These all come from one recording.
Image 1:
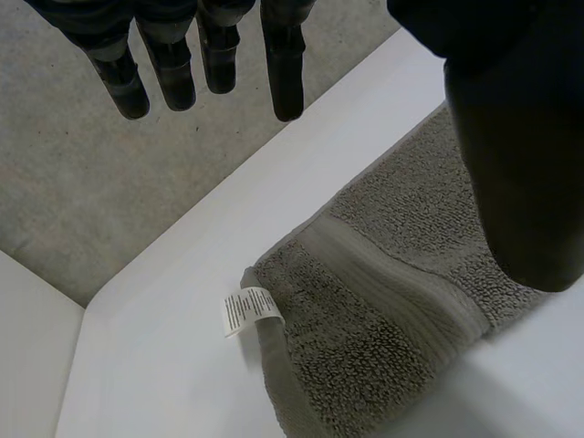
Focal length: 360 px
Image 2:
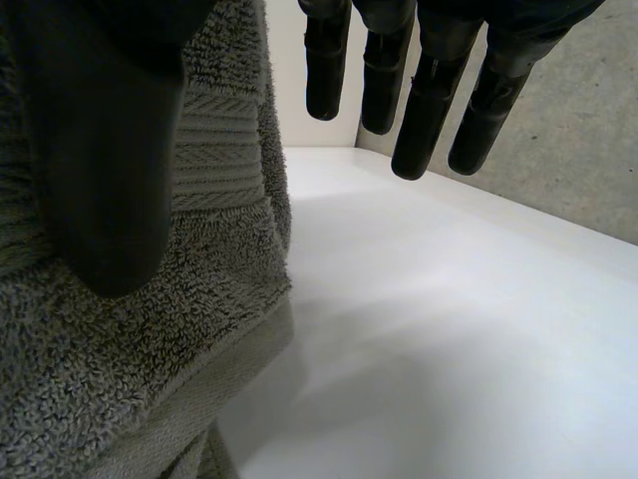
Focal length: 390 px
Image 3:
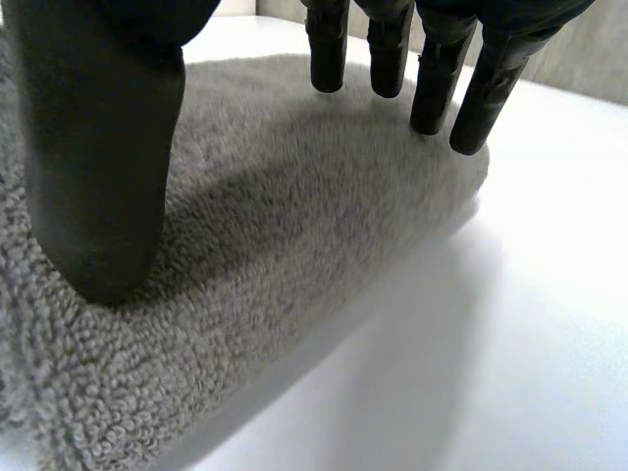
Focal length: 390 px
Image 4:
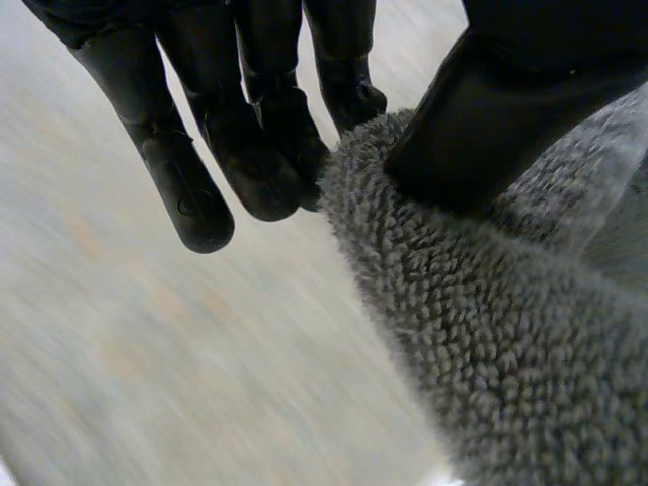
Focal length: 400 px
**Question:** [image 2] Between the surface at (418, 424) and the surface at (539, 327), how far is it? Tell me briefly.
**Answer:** Looks like 151 mm.

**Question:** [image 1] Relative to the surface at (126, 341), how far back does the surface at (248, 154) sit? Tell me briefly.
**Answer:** By about 247 mm.

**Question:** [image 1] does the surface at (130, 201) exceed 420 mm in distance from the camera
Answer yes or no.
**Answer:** Yes.

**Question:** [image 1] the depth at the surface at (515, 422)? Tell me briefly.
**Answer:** Estimated at 163 mm.

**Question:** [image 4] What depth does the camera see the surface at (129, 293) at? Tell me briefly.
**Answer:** I'd estimate 550 mm.

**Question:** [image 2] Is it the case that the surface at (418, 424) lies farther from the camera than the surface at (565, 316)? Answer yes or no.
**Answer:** No.

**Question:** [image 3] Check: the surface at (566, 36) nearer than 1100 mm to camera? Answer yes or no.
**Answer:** Yes.

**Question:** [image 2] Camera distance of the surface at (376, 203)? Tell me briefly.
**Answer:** Maybe 501 mm.

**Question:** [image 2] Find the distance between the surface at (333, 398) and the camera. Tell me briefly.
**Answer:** Depth: 189 mm.

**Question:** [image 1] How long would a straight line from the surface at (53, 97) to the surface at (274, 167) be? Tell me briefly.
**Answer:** About 345 mm.

